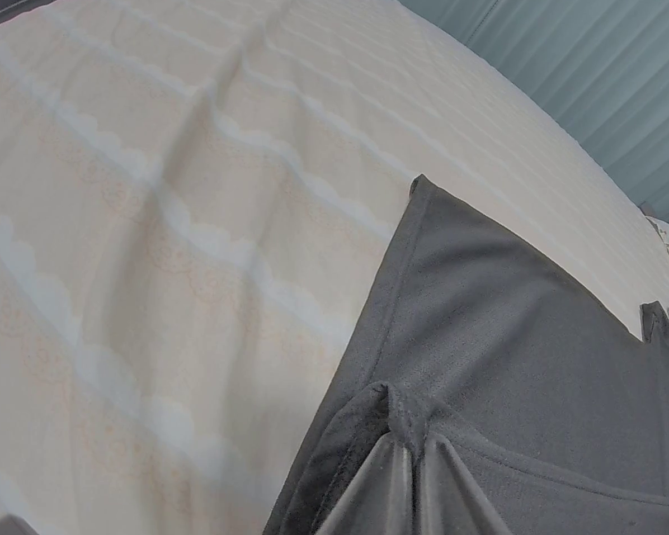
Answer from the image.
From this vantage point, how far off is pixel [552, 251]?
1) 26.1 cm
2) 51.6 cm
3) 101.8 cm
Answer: 1
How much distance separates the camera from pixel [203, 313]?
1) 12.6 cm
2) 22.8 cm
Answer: 1
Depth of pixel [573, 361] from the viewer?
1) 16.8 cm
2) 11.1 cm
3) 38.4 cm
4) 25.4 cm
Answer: 1
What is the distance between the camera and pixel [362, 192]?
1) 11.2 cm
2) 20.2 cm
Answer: 2
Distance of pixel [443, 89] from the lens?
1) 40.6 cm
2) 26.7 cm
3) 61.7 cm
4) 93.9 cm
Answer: 1
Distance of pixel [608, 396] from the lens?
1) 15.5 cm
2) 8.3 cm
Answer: 1
